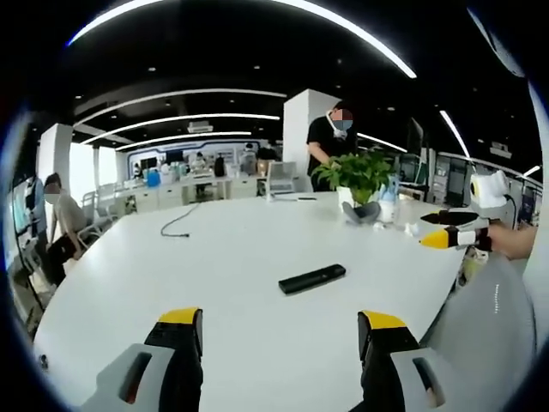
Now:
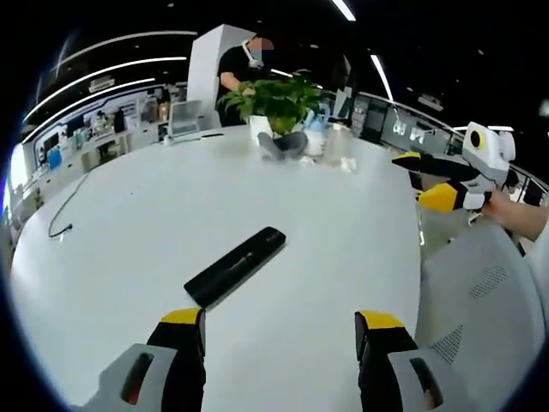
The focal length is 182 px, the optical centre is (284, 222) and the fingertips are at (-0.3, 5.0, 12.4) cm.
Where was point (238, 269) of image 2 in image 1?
[314, 281]
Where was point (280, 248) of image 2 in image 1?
[342, 277]
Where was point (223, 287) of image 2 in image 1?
[302, 287]
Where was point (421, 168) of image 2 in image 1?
[442, 223]
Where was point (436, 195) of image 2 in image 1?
[433, 237]
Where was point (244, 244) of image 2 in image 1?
[321, 269]
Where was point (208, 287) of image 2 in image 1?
[294, 285]
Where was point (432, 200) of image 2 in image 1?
[431, 241]
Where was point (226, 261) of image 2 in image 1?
[309, 275]
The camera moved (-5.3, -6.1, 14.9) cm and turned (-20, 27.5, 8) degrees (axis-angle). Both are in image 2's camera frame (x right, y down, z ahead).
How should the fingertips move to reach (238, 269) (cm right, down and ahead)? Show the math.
Same point in image 1: (314, 281)
Lens distortion: small
With the camera's turn undone = (314, 281) rotated by (20, -27.5, -8) degrees = (228, 217)
Shift in y = 217 - 269 = -52 px
Pixels from centre = 217 - 222 = -5 px
Depth = (focal length × move down - pixels from centre × move ahead) / shift = (182 × (-6.1) - (-5) × 14.9) / (-52) = (-1110.2 - (-74.5)) / (-52) = -1035.7 / (-52) = 19.9 cm
Right of the camera ≈ -5.4 cm
Down from the camera ≈ 5.4 cm
From the fingertips = (right, down, depth) - fingertips = (-5.4, 5.4, 19.9) - (-0.3, 5.0, 12.4) = (-5.1, 0.4, 7.5) cm
Between the fingers? no
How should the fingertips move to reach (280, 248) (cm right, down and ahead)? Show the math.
Same point in image 1: (342, 277)
Lens distortion: too large to triangulate
Depth ≈ 25.5 cm
Right of the camera = (x - centre x) × depth / focal length = (280 - 284) × 25.5 / 182 = -0.6 cm
Down from the camera = (y - centre y) × depth / focal length = (248 - 222) × 25.5 / 182 = 3.6 cm
From the fingertips = (right, down, depth) - fingertips = (-0.6, 3.6, 25.5) - (-0.3, 5.0, 12.4) = (-0.3, -1.4, 13.1) cm
Between the fingers? no
